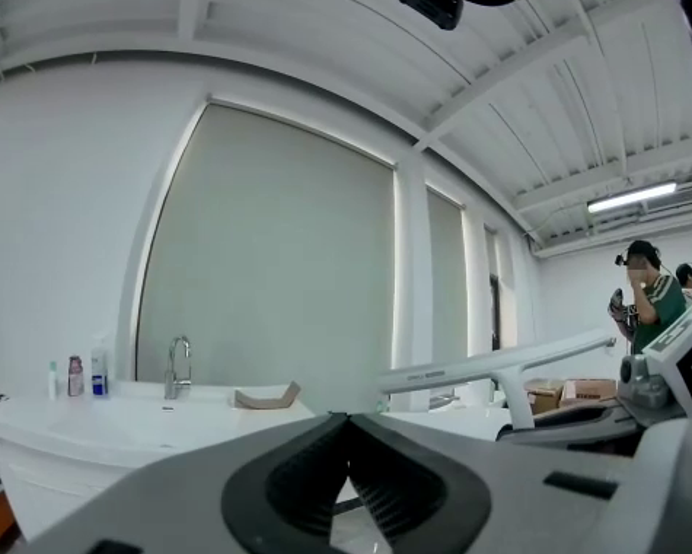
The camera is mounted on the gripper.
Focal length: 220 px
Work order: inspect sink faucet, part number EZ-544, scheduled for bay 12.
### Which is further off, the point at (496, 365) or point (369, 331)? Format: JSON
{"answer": "point (369, 331)"}

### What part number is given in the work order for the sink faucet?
The part number given for the sink faucet is EZ-544.

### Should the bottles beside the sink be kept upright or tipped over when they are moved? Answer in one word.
Upright

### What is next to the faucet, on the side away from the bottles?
A curved piece of brown material is on the white counter next to the faucet.

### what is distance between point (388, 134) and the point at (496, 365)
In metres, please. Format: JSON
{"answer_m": 2.15}

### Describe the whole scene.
This is a wide-angle view of a white room with tall windows covered by blinds and a white counter with a sink, a faucet and some bottles. A person in a green top and dark cap stands on the right near some cardboard boxes and equipment. The dark jaws of a gripper fill the bottom of the view.

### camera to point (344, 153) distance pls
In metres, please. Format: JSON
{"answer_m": 1.72}

